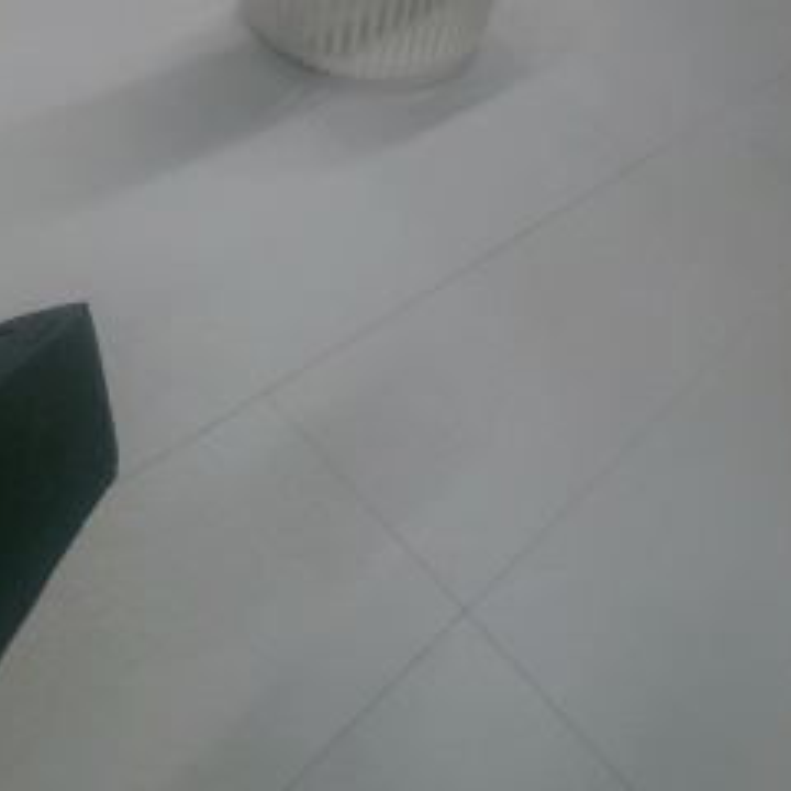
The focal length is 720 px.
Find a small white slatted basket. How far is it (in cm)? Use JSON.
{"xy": [377, 41], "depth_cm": 31.0}
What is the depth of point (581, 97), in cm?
36.9
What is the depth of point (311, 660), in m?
0.190
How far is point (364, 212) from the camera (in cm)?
28.8
